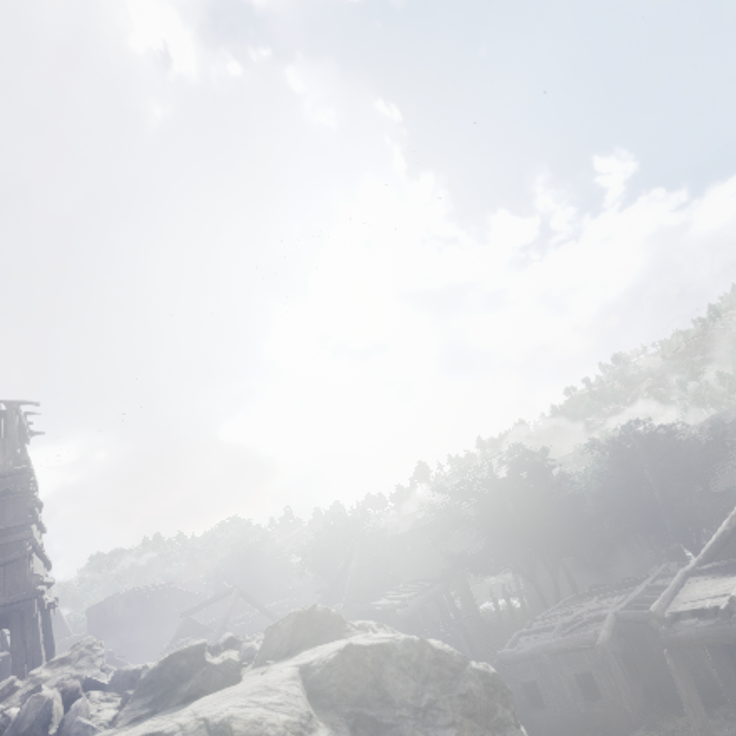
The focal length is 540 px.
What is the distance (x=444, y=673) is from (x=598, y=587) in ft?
85.7

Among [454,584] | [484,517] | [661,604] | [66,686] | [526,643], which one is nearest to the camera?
[66,686]

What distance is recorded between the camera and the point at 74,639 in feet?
200

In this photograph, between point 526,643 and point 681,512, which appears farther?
point 681,512

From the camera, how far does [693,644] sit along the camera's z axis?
14.1m

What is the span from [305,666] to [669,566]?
1076 inches

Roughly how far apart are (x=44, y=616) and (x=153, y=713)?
12.1 meters

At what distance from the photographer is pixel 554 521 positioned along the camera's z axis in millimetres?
39616

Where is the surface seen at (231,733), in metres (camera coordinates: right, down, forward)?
(-1.38, 3.61, 5.64)

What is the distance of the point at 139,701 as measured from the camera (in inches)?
294

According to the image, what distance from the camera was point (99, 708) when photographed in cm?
818

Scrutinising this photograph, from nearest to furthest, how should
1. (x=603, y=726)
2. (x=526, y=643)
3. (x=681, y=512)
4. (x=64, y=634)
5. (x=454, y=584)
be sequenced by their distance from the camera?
(x=603, y=726) < (x=526, y=643) < (x=681, y=512) < (x=454, y=584) < (x=64, y=634)

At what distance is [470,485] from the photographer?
41.3 m

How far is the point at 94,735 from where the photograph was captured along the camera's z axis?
23.9 feet

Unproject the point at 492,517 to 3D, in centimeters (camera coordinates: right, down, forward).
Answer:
(894, 1067, 4039)

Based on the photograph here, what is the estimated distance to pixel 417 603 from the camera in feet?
104

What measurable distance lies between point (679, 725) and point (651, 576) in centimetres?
925

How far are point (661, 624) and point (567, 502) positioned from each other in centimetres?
2613

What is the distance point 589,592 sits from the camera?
30.1 meters

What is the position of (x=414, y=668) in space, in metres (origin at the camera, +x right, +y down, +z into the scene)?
(0.60, 4.01, 7.65)

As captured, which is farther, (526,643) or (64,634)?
(64,634)

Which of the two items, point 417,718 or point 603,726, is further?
point 603,726

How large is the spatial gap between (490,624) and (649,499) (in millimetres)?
19262
